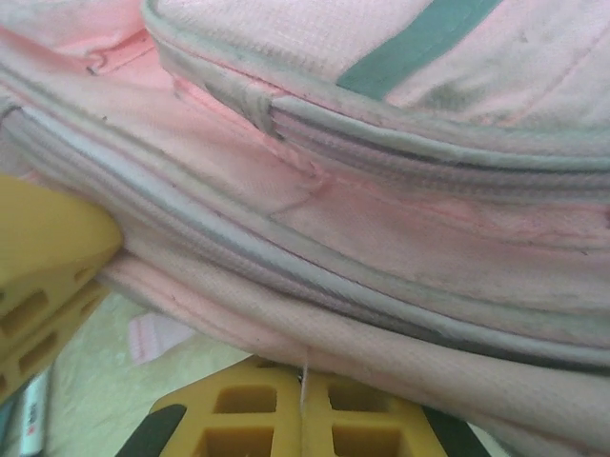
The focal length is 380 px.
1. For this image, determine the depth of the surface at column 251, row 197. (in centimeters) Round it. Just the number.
8
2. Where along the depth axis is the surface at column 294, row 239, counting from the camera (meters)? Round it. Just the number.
0.07
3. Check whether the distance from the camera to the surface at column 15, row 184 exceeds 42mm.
Yep
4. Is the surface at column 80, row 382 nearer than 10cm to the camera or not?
Nope
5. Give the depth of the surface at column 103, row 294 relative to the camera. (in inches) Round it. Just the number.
4
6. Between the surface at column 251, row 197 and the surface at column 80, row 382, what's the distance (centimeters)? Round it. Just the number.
20
